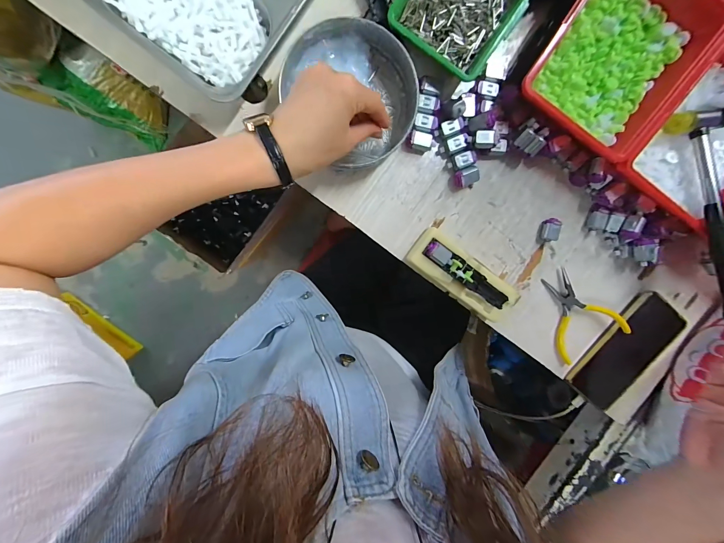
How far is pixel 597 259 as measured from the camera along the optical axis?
0.410 meters

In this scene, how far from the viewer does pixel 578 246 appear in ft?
1.307

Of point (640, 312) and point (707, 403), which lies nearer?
point (707, 403)

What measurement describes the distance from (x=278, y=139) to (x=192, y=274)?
98.1cm

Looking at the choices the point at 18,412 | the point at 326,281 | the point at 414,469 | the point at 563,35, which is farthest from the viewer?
the point at 326,281

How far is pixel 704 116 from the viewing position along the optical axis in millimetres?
342

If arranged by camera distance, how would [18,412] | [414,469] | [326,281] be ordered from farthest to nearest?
[326,281] → [414,469] → [18,412]

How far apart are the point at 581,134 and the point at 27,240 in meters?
0.487

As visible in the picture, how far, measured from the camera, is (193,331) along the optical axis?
3.534 feet

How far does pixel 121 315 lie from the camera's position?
1059 mm

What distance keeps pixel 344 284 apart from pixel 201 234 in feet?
1.363

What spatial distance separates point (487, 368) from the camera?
2.635 ft

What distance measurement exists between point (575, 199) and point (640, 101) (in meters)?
0.117

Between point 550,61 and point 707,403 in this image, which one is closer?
point 707,403

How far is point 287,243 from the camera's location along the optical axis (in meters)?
1.076

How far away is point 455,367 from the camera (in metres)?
0.481

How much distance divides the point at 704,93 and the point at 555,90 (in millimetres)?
185

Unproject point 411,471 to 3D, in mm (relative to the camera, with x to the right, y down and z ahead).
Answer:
(38, 152, 233)

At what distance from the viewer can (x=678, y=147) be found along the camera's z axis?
1.192 feet

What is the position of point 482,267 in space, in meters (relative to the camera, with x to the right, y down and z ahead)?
(0.147, -0.004, 0.372)

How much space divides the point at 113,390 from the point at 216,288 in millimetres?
937

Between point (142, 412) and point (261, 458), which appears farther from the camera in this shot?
point (142, 412)

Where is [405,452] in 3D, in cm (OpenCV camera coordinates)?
(3.5, 14.4, 24.3)
